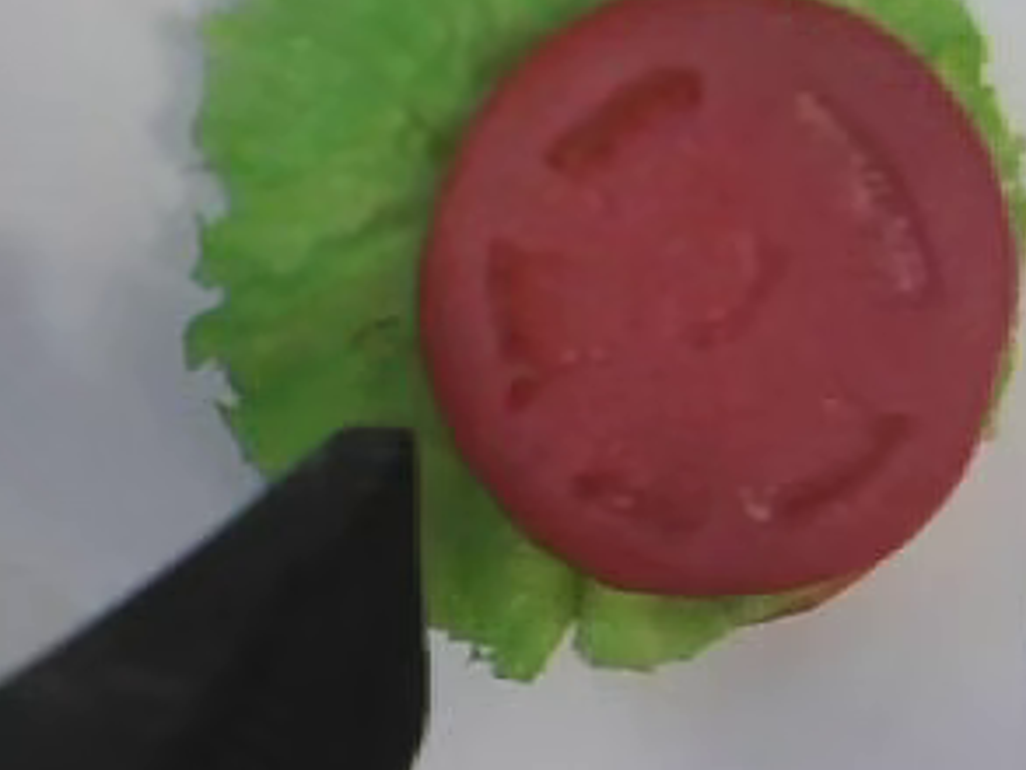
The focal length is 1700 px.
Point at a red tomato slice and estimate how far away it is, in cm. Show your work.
Location: (723, 243)
Opposite edges: (435, 223), (999, 364)
Apparent size = sqrt((999 - 435)**2 + (364 - 223)**2) = 581 px
Physical size ~ 7.7 cm
Depth = focal length * physical size / apparent size = 1700 * 7.7 / 581 = 22.5 cm
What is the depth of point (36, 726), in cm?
7.7
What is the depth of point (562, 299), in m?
0.226
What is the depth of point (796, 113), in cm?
22.2
